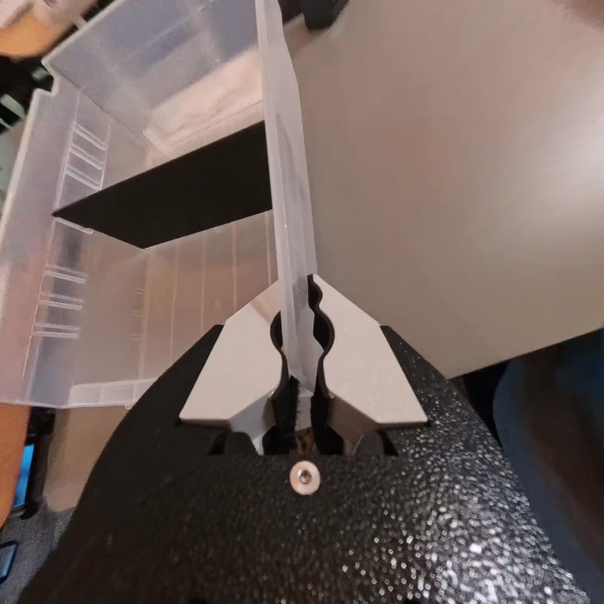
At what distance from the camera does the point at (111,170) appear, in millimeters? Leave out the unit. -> 250
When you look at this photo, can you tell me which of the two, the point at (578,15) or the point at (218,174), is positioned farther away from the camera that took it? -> point at (578,15)
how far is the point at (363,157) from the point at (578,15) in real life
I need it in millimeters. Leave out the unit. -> 232
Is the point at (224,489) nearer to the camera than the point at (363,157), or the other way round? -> point at (224,489)
